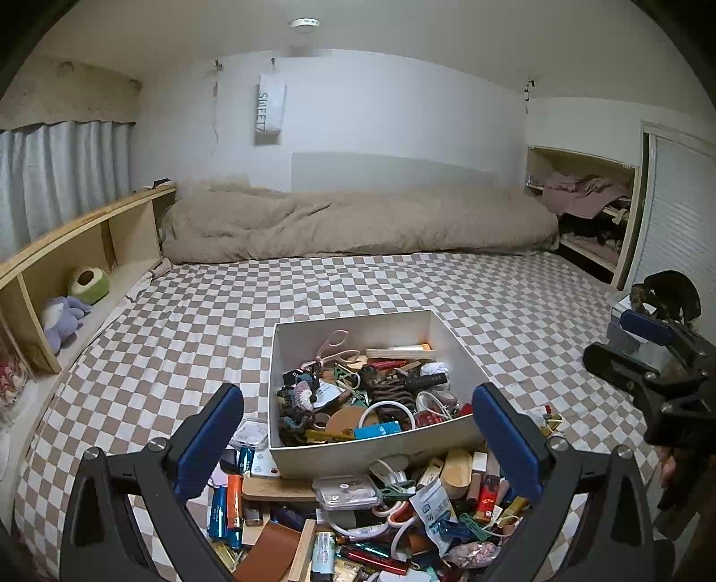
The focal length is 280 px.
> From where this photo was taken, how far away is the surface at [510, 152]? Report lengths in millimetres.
approx. 1274 mm
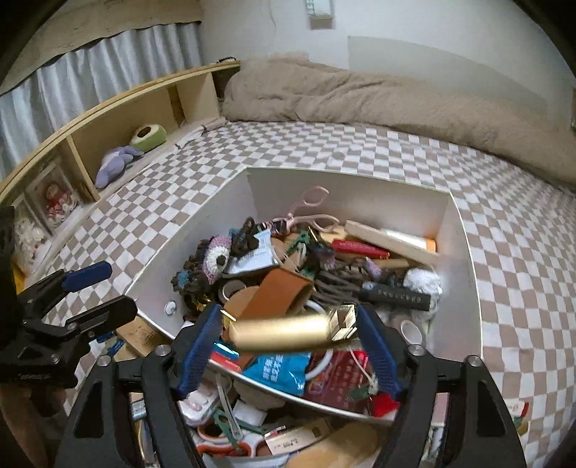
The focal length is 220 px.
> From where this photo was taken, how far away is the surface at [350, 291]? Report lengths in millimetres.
approx. 219 mm
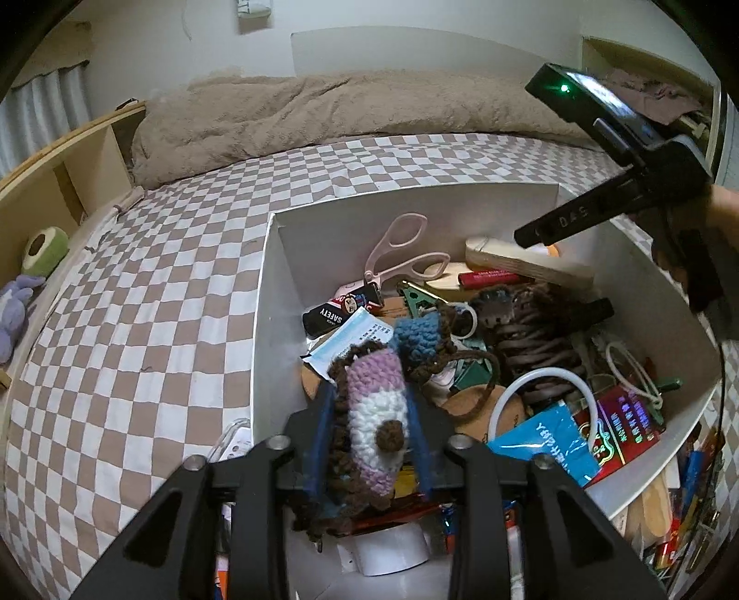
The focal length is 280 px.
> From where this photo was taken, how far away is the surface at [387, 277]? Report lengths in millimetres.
approx. 263 mm
